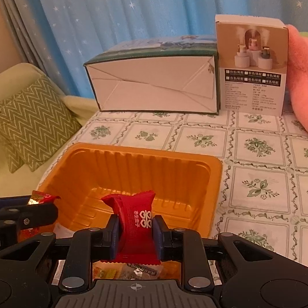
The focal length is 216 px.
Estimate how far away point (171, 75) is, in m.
0.373
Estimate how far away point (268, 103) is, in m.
0.346
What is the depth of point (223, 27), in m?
0.288
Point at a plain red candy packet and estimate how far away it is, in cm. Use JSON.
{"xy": [135, 223], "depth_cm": 13.8}
